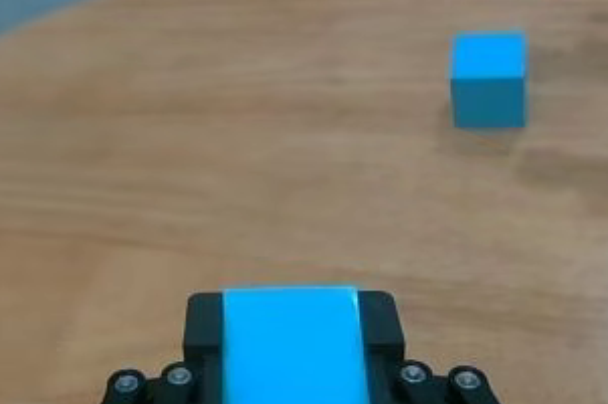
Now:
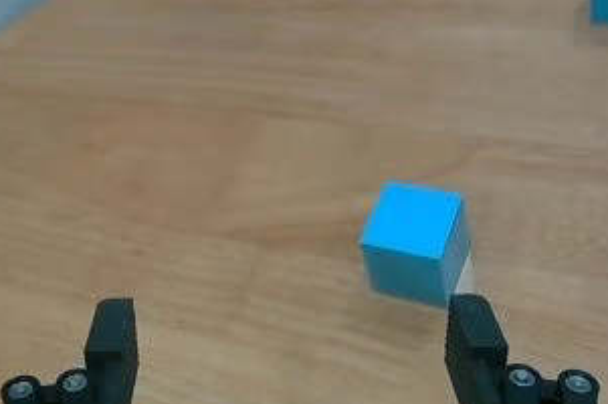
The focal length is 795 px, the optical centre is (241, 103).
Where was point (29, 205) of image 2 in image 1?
out of view
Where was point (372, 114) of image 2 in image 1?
[224, 242]
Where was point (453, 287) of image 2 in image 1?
out of view
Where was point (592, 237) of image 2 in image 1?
hidden
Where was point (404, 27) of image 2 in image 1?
[262, 133]
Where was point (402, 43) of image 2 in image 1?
[259, 153]
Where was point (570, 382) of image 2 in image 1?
on the gripper
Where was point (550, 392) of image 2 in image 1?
on the gripper
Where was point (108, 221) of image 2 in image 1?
out of view
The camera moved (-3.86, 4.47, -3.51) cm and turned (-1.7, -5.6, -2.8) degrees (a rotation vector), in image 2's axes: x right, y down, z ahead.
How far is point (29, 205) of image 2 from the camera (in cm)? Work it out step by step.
In image 1: out of view, so can't triangulate
Depth by eye ≈ 39.5 cm
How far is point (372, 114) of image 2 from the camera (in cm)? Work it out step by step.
In image 1: (224, 242)
Lens distortion: small
With the camera's turn undone = (224, 242) rotated by (1.7, 5.6, 2.8) degrees = (296, 219)
Disparity in y = 219 − 114 = 105 px
Pixels from centre = 219 − 103 = 116 px
Depth = (focal length × move down − pixels from centre × move ahead) ÷ disparity = (795 × 4.47 − 116 × (-3.51)) ÷ 105 = (3553.65 − (-407.16)) ÷ 105 = 3960.81 ÷ 105 = 37.7 cm
